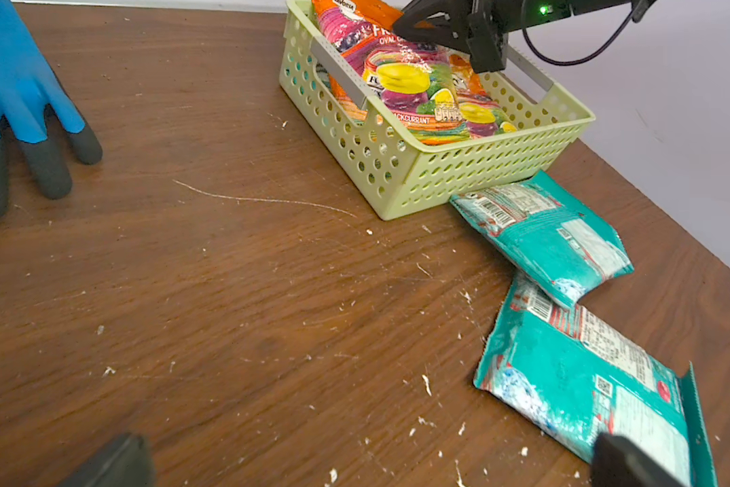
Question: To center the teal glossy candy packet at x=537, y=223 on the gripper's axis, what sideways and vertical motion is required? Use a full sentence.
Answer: The alignment correction needed for the teal glossy candy packet at x=537, y=223 in the gripper's frame is 15.9 centimetres to the right and 13.2 centimetres down.

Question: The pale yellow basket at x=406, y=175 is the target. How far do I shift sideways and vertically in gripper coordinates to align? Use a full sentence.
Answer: The alignment correction needed for the pale yellow basket at x=406, y=175 in gripper coordinates is 3.3 centimetres to the right and 6.6 centimetres down.

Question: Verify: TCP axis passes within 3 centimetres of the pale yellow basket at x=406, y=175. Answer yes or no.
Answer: no

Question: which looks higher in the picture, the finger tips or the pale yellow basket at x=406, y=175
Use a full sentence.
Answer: In the picture, the pale yellow basket at x=406, y=175 appears higher than the finger tips.

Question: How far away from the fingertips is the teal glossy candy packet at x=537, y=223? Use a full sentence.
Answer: The straight-line distance between the gripper tips and the teal glossy candy packet at x=537, y=223 is 36.1 centimetres.

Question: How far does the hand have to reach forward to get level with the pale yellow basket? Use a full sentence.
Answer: Measured along the approach axis, the fingertips are short of the pale yellow basket by 25.4 centimetres.

